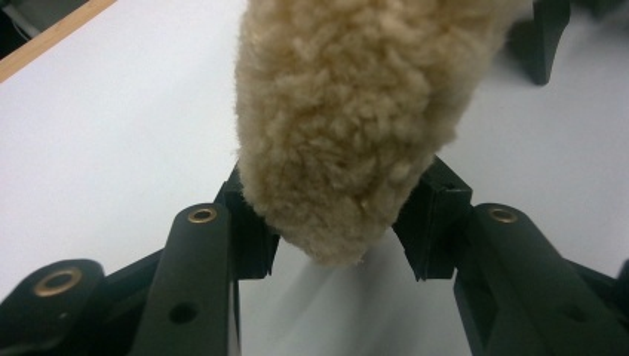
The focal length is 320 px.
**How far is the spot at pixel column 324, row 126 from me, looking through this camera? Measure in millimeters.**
62

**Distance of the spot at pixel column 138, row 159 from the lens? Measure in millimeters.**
172

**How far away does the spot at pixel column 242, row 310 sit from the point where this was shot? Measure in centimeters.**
11.7

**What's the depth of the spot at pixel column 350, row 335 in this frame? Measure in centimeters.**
10.5

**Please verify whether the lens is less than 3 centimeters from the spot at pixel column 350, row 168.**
no

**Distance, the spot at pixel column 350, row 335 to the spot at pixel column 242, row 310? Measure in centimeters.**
4.0

